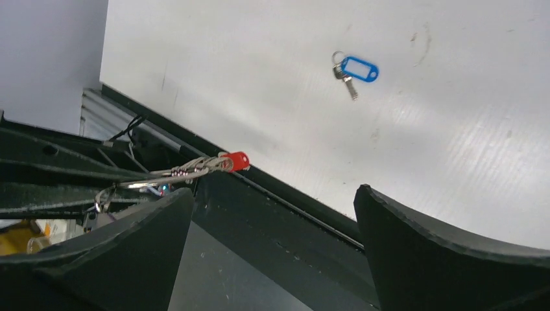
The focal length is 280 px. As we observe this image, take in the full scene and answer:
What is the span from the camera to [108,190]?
0.205 meters

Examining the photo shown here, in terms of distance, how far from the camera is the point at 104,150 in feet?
0.815

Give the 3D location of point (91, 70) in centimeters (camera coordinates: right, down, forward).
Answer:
(-43.6, -20.6, 65.5)

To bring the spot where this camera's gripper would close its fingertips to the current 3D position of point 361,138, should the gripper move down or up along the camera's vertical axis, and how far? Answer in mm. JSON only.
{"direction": "up", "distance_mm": 43}

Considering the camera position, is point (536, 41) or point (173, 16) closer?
point (536, 41)

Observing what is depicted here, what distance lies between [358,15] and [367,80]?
0.079 metres

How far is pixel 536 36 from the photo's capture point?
0.876 feet

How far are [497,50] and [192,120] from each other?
0.436 meters

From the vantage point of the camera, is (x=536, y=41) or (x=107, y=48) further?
(x=107, y=48)

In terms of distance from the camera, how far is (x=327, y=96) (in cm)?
37.4

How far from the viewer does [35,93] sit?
0.589m

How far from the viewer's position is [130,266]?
0.084 m

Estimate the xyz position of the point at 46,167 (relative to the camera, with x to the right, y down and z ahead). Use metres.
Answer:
(-0.164, 0.007, 0.198)

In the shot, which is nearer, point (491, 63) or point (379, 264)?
point (379, 264)

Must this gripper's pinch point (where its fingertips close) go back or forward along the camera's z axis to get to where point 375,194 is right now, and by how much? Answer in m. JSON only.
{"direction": "back", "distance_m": 0.023}

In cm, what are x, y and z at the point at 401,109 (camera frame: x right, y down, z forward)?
(15.0, -5.7, 33.3)

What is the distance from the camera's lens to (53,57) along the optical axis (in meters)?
0.582

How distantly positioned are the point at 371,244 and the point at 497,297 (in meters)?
0.068

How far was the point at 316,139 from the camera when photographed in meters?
0.389

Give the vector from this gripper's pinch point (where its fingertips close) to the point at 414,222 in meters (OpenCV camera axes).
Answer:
(0.048, 0.004, -0.057)

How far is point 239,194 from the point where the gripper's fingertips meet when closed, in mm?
333

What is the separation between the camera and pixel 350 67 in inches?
13.95

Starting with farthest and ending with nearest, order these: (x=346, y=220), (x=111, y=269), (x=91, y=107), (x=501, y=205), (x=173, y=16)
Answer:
(x=91, y=107)
(x=173, y=16)
(x=346, y=220)
(x=501, y=205)
(x=111, y=269)

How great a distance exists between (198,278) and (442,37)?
0.558 meters

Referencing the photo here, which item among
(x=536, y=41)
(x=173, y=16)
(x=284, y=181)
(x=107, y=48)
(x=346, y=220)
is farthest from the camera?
(x=107, y=48)

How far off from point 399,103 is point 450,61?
6.7 cm

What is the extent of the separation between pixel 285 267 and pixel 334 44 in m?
0.337
